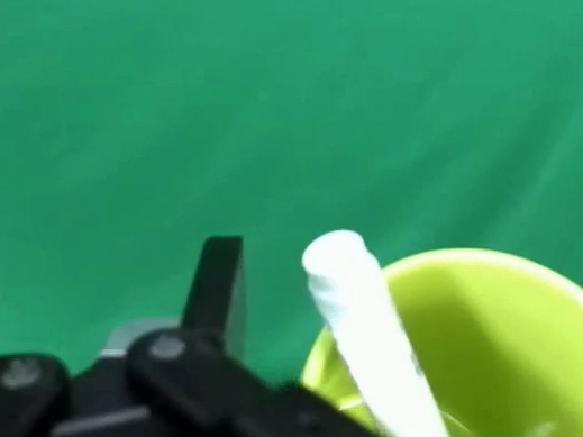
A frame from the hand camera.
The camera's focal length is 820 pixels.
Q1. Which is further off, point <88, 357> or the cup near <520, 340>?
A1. Point <88, 357> is the farther one.

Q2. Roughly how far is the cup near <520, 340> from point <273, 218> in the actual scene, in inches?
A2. ~4.6 inches

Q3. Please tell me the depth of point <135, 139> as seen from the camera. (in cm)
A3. Estimated at 31.5 centimeters.

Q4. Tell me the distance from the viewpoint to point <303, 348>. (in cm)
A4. Estimated at 28.4 centimeters.

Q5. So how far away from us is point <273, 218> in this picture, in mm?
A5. I'd estimate 307 millimeters.

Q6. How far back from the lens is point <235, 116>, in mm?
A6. Somewhere near 328 millimeters.

